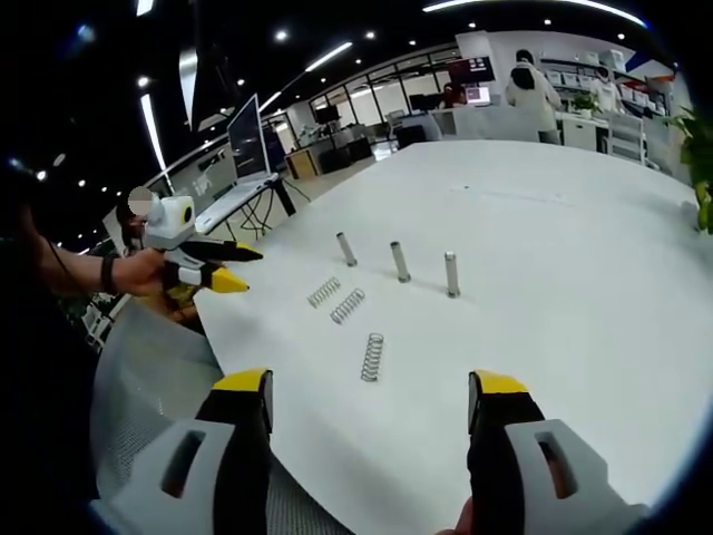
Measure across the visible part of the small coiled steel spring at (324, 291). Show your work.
Actual size ≈ 5.7 cm
Edge pixels: (310, 304), (338, 280)
Size in pixels = √((338 − 310)² + (304 − 280)²) = 37 px
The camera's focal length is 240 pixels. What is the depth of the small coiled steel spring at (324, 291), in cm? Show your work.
Distance = focal length × actual size / size in pixels = 240 × 5.7 / 37 = 37.0 cm
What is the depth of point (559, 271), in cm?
23.1
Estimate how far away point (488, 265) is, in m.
0.286
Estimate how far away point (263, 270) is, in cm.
48.2
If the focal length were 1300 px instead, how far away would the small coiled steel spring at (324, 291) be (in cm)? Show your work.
Distance = focal length × actual size / size in pixels = 1300 × 5.7 / 37 = 200.3 cm
